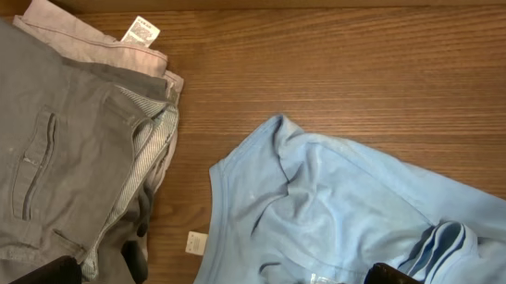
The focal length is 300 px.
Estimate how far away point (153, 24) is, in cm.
39.5
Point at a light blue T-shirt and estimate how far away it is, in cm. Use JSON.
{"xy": [327, 209], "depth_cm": 35.3}
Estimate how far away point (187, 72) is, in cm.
38.7
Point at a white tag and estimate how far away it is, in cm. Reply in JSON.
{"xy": [142, 32], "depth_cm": 39.4}
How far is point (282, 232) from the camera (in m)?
0.350
